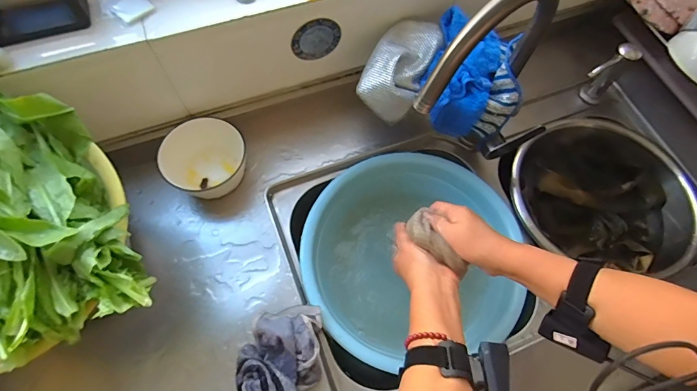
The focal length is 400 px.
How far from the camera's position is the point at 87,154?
0.47m

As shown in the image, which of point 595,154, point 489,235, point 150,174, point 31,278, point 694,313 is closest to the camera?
point 694,313

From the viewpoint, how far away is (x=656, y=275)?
636 millimetres

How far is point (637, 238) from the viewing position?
68.1cm

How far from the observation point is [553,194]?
68.9 centimetres

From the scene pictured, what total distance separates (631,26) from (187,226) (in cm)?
85.9

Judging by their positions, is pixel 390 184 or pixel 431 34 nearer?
pixel 431 34

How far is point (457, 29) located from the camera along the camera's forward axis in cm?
57.4

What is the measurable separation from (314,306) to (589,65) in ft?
2.32

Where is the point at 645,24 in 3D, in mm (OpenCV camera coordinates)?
(537, -309, 701)

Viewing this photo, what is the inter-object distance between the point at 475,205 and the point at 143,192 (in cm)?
55.1

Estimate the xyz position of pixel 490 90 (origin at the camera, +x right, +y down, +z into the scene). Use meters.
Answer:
(0.207, -0.153, 0.568)

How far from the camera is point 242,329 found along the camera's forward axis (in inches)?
21.91

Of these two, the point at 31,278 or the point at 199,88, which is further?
the point at 199,88

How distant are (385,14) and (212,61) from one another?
270 mm

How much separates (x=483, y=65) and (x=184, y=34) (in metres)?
0.40

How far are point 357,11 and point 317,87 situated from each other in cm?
14.5

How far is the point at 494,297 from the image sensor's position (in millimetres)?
633

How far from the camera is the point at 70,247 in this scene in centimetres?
39.2

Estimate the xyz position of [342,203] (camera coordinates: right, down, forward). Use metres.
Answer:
(-0.010, 0.015, 0.710)

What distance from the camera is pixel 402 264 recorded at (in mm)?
503

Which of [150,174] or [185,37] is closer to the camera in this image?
[185,37]

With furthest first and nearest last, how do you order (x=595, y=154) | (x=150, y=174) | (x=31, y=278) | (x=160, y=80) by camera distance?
1. (x=595, y=154)
2. (x=150, y=174)
3. (x=160, y=80)
4. (x=31, y=278)
